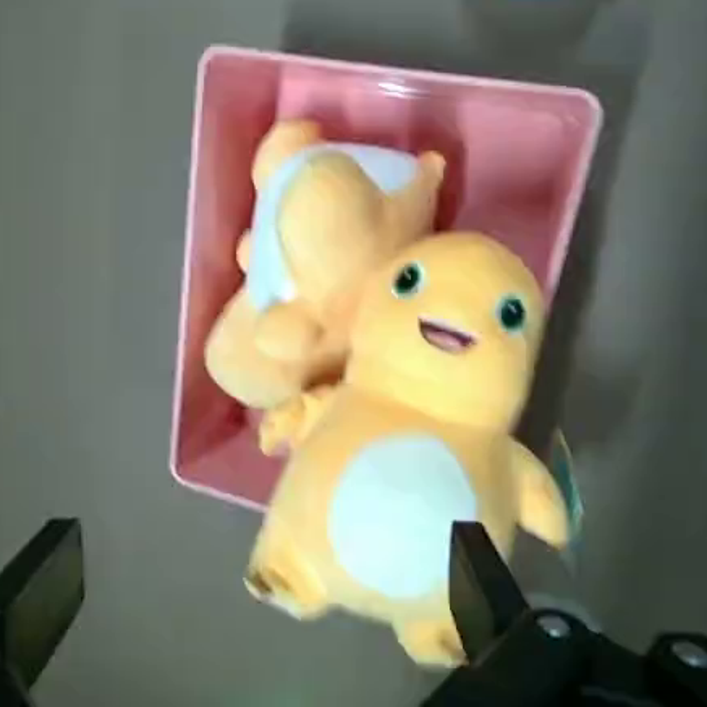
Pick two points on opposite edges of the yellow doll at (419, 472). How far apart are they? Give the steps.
Physical span ≈ 22.3 cm
Opposite edges: (308, 617), (543, 312)
Span in the image = √((543 − 308)² + (617 − 312)²) = 385 px
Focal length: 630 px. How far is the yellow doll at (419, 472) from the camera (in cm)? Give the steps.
Distance = focal length × physical span ÷ span in the image = 630 × 22.3 ÷ 385 = 36.5 cm
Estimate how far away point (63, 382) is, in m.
0.638
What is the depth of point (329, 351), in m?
0.406
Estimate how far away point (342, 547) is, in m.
0.333
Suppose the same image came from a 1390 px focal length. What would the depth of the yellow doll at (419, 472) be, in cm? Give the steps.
Distance = focal length × physical span ÷ span in the image = 1390 × 22.3 ÷ 385 = 80.5 cm
